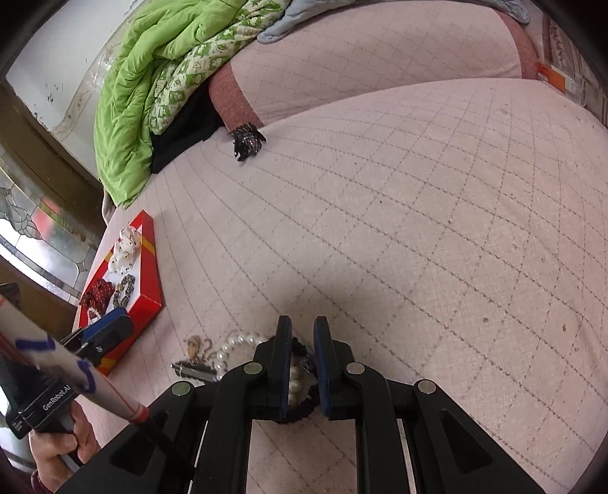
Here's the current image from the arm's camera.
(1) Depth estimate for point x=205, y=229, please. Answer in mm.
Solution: 286 mm
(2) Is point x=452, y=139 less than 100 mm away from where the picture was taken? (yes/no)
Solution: No
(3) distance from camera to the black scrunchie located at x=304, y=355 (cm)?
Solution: 14.7 cm
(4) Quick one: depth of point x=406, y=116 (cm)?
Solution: 24.0 cm
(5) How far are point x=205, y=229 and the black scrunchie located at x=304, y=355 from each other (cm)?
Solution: 21.6 cm
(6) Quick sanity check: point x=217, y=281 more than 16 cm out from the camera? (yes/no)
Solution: Yes
